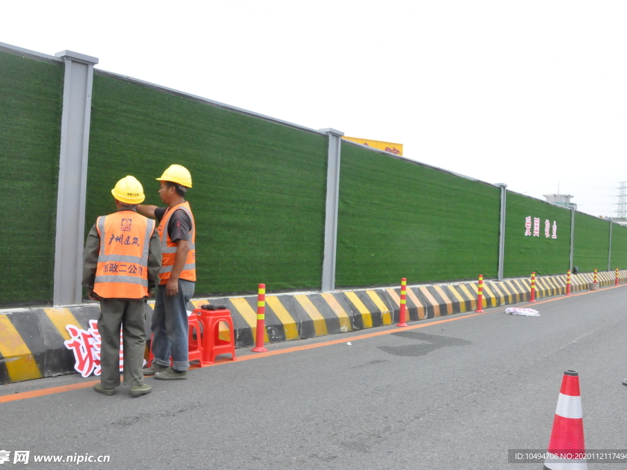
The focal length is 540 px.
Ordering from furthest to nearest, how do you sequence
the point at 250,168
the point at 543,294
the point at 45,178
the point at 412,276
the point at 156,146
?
1. the point at 543,294
2. the point at 412,276
3. the point at 250,168
4. the point at 156,146
5. the point at 45,178

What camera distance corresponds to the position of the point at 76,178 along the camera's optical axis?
252 inches

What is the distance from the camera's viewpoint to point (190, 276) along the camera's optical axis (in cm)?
584

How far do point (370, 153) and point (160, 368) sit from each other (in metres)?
7.20

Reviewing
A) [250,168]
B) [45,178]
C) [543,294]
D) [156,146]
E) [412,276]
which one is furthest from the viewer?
[543,294]

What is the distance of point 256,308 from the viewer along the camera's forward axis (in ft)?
26.5

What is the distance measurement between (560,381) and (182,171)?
4879 millimetres

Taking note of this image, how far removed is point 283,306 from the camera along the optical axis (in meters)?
8.45

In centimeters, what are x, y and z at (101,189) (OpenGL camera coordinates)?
(-264, 57, -672)

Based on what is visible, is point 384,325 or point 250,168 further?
point 384,325

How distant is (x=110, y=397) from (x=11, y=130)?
10.6 feet

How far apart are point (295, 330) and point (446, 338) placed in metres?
2.61

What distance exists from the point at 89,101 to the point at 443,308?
8993mm

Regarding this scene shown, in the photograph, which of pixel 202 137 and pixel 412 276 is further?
pixel 412 276

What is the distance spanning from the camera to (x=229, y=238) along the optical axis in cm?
833

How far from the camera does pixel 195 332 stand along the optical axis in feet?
21.0

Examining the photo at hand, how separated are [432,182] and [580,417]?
10.9m

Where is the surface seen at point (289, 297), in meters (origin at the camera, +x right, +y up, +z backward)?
(-0.38, -1.02, -8.78)

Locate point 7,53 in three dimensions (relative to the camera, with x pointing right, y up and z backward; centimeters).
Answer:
(-337, 200, -595)

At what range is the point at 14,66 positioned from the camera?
19.7 feet

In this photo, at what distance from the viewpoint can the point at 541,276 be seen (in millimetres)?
20333

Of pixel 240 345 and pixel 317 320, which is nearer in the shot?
pixel 240 345

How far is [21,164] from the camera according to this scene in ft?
19.8
